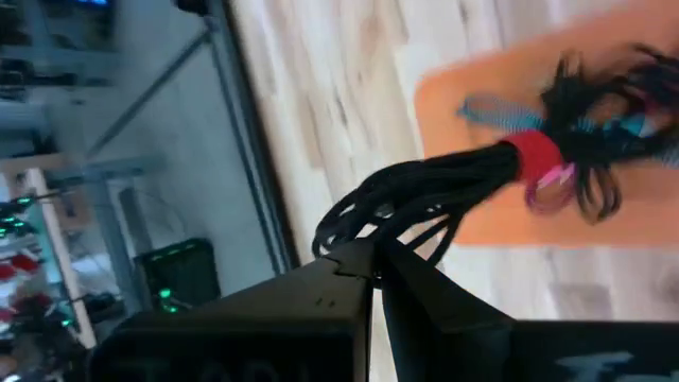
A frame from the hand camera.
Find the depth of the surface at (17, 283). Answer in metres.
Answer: 2.496 m
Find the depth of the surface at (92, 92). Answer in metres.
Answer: 3.797 m
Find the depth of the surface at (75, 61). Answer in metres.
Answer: 2.853 m
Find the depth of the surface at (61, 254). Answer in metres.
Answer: 2.414 m
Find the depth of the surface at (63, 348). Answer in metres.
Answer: 2.534 m
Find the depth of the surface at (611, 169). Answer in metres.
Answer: 0.238 m
